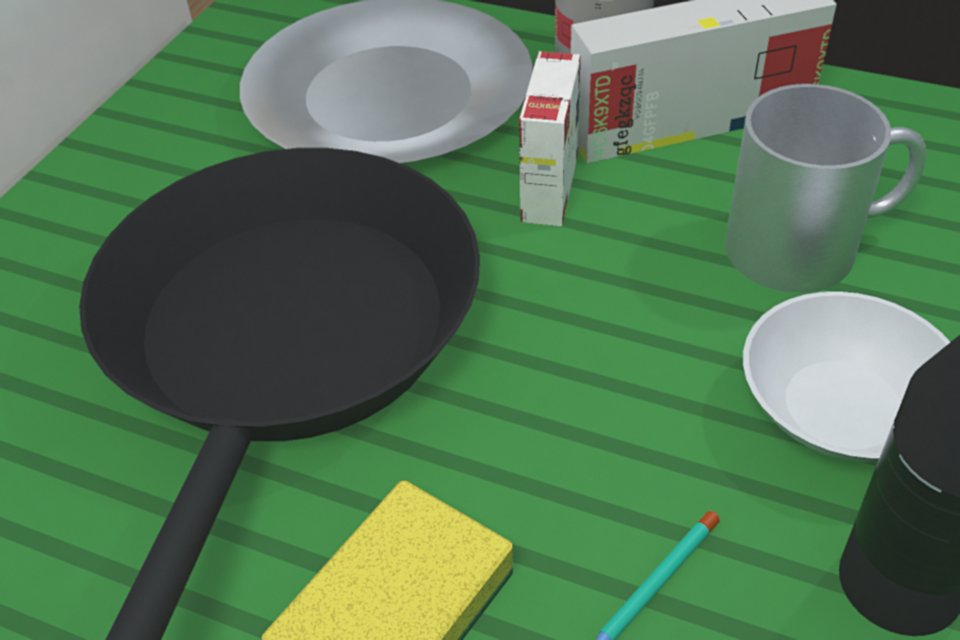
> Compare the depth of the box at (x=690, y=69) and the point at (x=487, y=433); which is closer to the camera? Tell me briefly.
The point at (x=487, y=433), by the look of it.
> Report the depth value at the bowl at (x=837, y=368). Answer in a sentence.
It's 24.8 inches away.
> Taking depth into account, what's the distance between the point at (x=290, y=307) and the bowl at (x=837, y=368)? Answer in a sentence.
That's roughly 13.3 inches.
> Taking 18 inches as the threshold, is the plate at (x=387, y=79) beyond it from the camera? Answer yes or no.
Yes
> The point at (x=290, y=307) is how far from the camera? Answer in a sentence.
I'd say 26.9 inches.
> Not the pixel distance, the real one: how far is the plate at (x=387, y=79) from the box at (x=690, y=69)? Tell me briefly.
Around 9.7 inches.
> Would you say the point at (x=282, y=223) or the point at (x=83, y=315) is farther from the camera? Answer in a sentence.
The point at (x=282, y=223) is more distant.
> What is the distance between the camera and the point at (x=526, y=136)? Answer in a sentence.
The point at (x=526, y=136) sits about 26.8 inches away.
